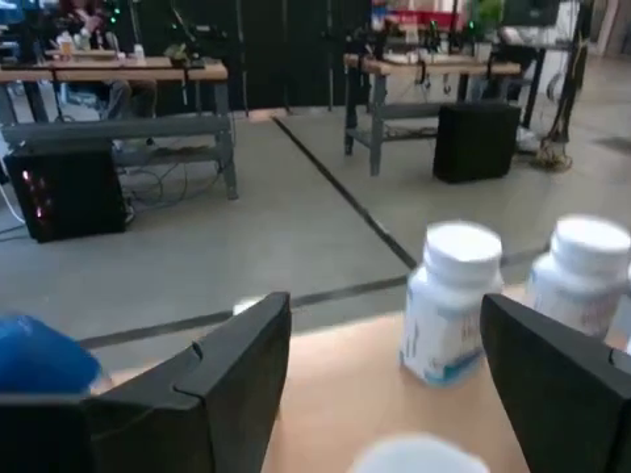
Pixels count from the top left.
Going straight from the spot at pixel (396, 196) to the white cap at (413, 452) covers 294cm.
The spot at pixel (368, 82) appears at a camera distance of 361cm.
The camera is separated from the white cap at (413, 452) by 12cm.
From the viewpoint of this photo, the spot at pixel (362, 241) is 241cm away.
From the lens, the spot at pixel (472, 192) is about 307cm away.
The spot at pixel (40, 111) and the spot at pixel (306, 104) differ in depth, and the closer of them is the spot at pixel (40, 111).
The distance of the spot at pixel (472, 192) from the spot at pixel (306, 104) is about 214cm.
